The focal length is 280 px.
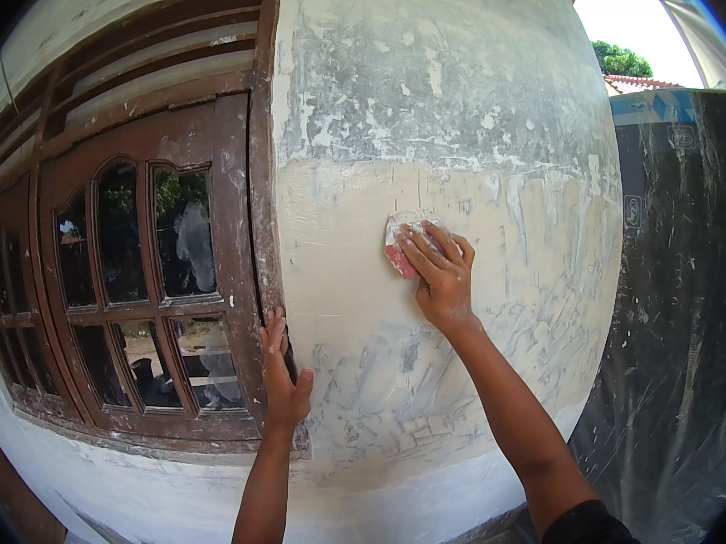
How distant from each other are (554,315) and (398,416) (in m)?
0.41

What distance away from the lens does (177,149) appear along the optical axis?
12.80 inches

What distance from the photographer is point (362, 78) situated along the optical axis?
1.101 feet

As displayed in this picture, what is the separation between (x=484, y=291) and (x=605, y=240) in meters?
0.46

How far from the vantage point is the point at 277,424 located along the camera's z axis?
35.2 centimetres

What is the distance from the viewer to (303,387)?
13.60 inches

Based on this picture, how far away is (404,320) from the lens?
0.42 metres

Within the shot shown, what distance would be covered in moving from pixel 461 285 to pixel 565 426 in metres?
0.83

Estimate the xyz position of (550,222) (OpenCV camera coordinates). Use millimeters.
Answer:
(378, -102, 464)

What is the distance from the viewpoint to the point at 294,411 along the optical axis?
0.35 metres

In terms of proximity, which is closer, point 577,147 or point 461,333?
point 461,333

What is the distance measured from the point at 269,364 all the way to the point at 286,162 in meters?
0.28

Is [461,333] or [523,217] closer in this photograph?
[461,333]

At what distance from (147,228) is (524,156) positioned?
0.66 meters

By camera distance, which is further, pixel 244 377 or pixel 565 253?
pixel 565 253

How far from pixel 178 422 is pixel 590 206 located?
3.376ft

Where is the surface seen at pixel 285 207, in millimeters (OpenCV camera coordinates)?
(-103, -85, 353)

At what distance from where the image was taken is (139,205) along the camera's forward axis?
33.1 cm

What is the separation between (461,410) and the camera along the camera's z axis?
1.624ft

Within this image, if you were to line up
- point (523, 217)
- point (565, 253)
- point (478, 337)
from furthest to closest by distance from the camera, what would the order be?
point (565, 253)
point (523, 217)
point (478, 337)

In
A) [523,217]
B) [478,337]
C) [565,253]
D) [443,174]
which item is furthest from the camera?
[565,253]

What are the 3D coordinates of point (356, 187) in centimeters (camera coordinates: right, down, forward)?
(-0.9, -11.6, 36.9)

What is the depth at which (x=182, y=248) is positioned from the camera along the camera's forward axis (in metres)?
0.37
